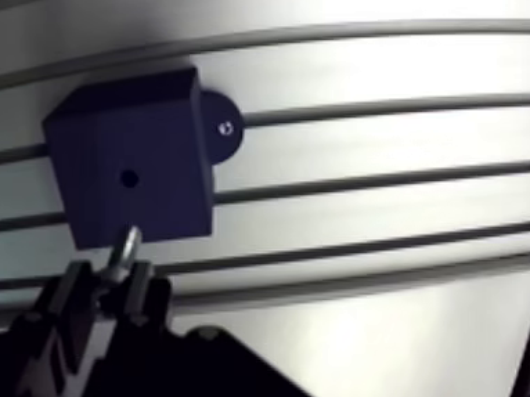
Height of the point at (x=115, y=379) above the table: 234 millimeters
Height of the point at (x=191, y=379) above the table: 220 millimeters
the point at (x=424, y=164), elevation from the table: 0 millimeters
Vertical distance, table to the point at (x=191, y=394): 221 millimeters
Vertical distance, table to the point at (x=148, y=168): 71 millimeters
